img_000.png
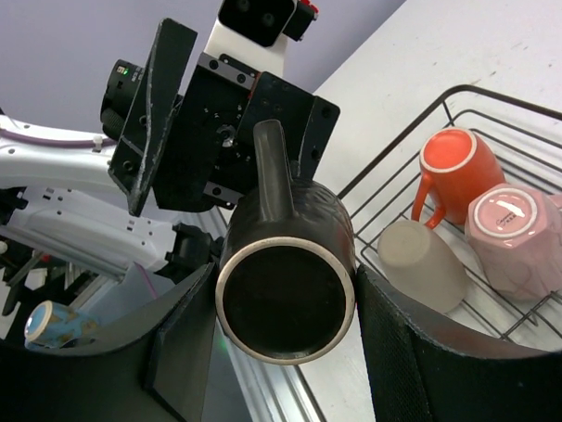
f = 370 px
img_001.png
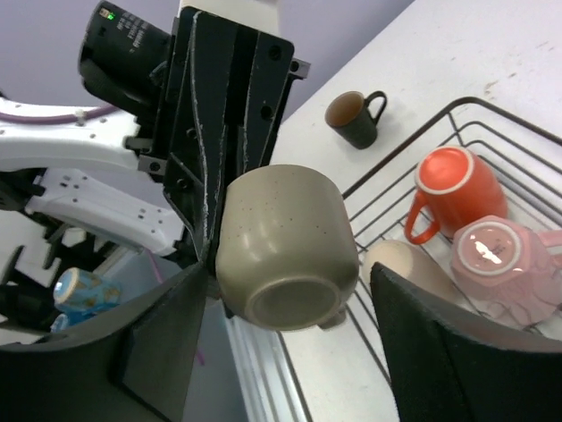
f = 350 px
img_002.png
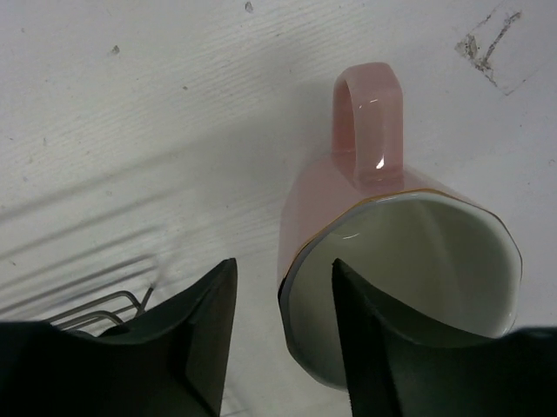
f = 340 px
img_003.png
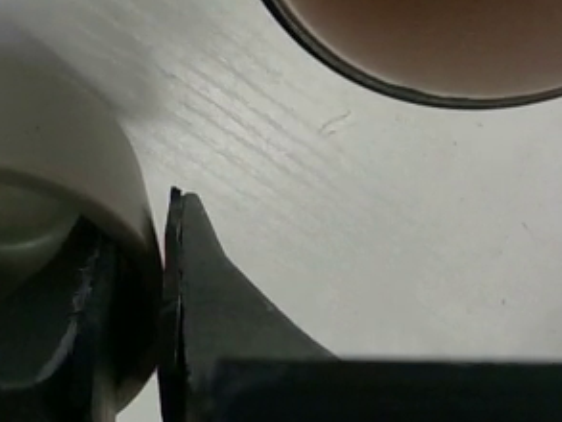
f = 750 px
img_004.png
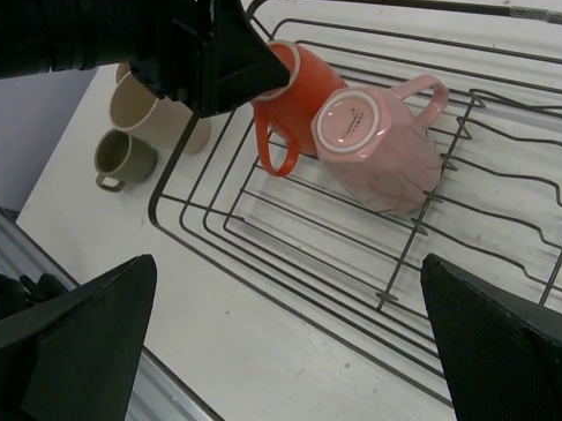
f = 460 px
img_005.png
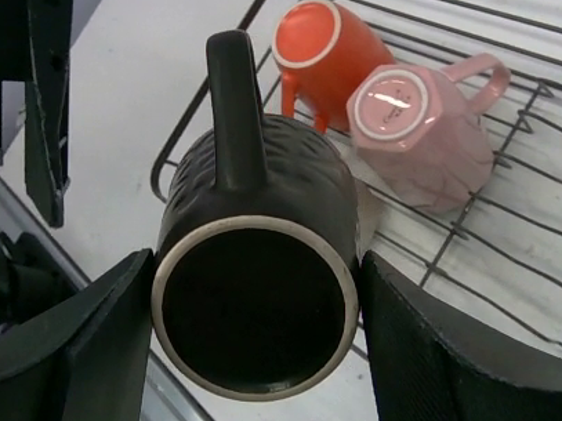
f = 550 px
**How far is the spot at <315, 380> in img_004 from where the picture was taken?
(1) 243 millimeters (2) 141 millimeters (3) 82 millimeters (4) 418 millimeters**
4

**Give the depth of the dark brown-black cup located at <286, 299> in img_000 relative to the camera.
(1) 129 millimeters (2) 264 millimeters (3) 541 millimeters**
1

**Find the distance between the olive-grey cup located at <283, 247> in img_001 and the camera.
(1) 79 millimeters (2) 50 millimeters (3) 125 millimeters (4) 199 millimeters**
3

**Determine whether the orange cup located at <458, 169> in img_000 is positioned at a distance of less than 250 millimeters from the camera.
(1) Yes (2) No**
2

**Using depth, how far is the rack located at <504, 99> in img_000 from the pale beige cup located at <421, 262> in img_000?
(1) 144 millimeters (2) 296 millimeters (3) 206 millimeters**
3

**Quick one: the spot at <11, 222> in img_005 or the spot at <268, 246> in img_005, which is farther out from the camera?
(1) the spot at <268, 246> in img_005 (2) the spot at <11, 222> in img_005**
2

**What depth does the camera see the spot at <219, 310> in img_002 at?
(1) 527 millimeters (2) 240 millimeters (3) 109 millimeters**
3

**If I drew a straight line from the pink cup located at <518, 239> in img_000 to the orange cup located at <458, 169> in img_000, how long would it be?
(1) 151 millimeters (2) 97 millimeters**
2

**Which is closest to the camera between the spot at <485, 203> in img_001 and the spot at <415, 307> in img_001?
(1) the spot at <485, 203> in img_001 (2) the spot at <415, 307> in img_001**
2

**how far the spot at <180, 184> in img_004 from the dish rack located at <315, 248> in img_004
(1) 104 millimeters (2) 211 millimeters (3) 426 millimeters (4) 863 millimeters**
2

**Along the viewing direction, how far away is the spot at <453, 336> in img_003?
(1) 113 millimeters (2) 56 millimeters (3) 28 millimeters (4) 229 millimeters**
4

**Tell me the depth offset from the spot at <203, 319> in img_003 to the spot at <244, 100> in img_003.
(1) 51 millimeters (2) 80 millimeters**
2

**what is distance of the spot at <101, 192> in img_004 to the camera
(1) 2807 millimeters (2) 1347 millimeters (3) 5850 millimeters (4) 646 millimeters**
4

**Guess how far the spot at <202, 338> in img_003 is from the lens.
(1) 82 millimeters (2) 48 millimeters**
1

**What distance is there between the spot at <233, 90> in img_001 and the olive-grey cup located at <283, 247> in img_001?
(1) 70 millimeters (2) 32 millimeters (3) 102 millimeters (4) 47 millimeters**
3

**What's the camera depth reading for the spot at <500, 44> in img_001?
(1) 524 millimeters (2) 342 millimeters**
1

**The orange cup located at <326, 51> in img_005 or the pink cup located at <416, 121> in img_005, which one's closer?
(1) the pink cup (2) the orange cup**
1

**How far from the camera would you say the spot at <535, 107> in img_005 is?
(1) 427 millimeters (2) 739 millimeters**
1

